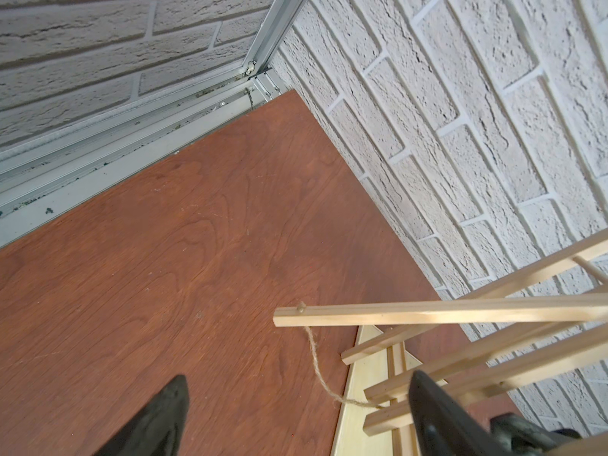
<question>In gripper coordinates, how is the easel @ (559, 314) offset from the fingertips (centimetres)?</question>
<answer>16.8 cm right, 3.0 cm down, 6.4 cm forward.</answer>
